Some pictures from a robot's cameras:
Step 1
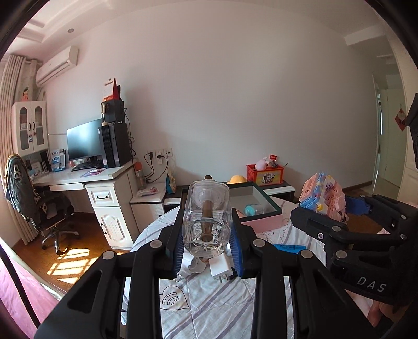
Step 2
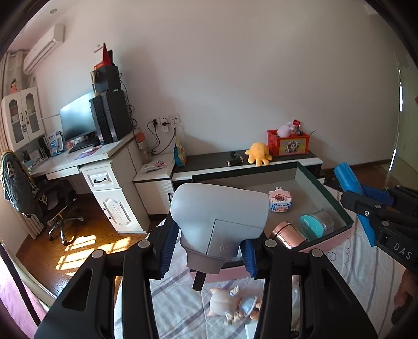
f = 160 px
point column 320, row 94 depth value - 3.6 ft
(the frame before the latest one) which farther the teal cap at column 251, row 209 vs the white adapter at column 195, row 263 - The teal cap
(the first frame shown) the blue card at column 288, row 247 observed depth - 1.0 ft
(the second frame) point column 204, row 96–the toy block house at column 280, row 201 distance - 3.6 ft
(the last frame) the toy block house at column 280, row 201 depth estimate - 1.0 ft
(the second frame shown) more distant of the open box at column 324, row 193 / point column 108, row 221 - Point column 108, row 221
